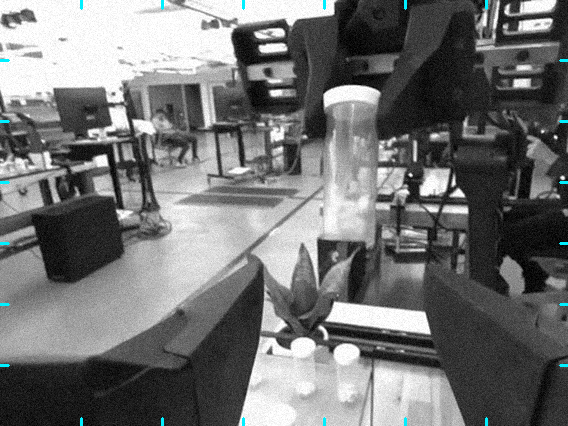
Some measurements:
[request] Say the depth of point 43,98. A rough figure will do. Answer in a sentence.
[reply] Point 43,98 sits about 16 feet away.
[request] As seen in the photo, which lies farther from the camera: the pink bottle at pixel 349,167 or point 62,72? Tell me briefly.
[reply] Point 62,72.
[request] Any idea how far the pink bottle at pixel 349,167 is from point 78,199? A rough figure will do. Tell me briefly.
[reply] 12 feet or so.
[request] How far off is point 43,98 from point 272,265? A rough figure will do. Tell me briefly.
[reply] ~13 feet
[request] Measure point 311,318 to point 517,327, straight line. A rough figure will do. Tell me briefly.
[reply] Looks like 2 feet.
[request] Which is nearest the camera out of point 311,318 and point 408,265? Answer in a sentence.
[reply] Point 311,318 is closer to the camera.
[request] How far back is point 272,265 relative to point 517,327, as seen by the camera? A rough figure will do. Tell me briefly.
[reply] Roughly 10 feet farther from the camera.
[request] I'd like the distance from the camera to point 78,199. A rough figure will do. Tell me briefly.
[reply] 11 feet.
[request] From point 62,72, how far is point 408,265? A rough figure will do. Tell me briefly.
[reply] Just about 16 feet.
